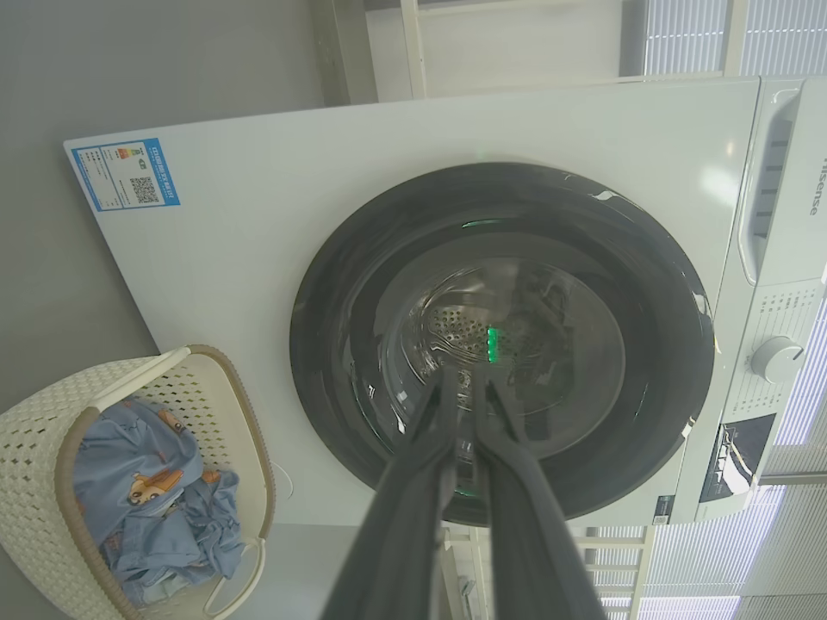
Is the x-value of the knob at <776, 357> larger than that of the door at <338, 344> in the image?
yes
Which way, right or left, would the knob at <776, 357> travel in the picture if someone kicked it straight away from the door at <338, 344>?
right
